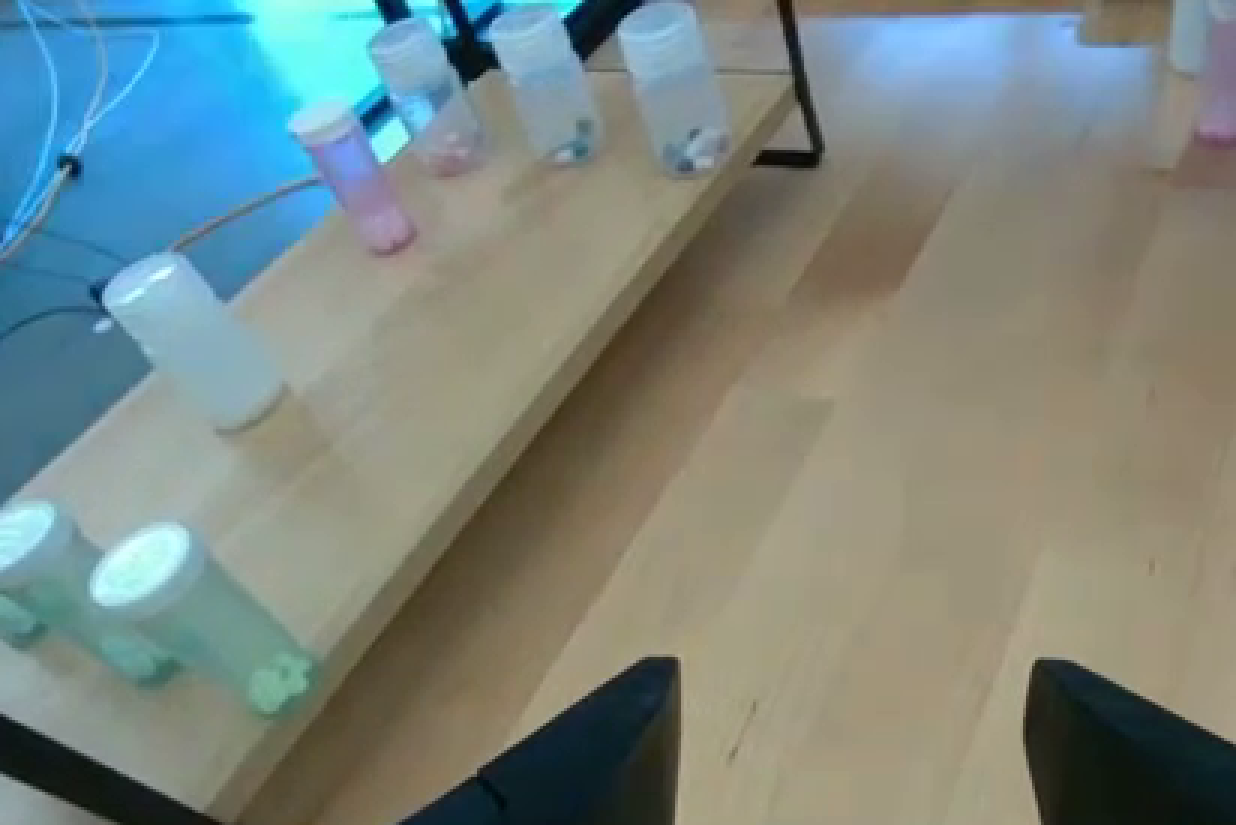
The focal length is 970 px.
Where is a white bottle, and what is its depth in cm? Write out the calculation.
Location: (160, 298)
Endpoints: (159, 371), (227, 312)
Span in the image = √((227 − 159)² + (371 − 312)²) = 90 px
Real span ≈ 3.3 cm
Distance = focal length × real span / span in the image = 970 × 3.3 / 90 = 35.6 cm
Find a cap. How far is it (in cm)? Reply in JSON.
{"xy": [19, 541], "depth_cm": 26.3}
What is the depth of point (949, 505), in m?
0.34
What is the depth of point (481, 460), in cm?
33.6
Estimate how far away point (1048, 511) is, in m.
0.33
